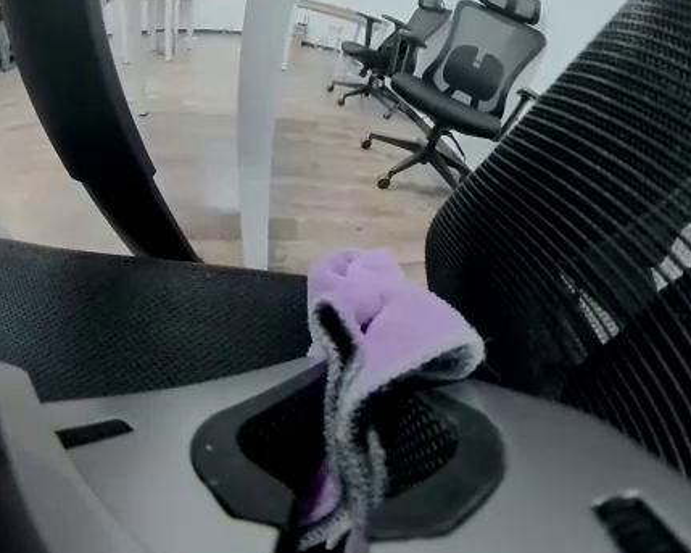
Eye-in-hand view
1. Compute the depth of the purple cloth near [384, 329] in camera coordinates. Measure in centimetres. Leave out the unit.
9.3
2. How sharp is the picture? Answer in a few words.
Somewhat soft and blurry
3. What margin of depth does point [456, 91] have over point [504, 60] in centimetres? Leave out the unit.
23.3
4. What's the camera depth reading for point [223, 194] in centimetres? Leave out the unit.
81.0
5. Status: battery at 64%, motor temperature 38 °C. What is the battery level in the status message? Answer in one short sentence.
The battery is at 64%.
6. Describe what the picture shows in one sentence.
A crumpled purple cloth is held by a gripper over a black mesh office chair, with more office chairs and tables on a wooden floor behind it.
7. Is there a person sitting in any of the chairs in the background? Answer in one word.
No
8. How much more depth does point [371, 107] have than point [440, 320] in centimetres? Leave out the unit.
167.6
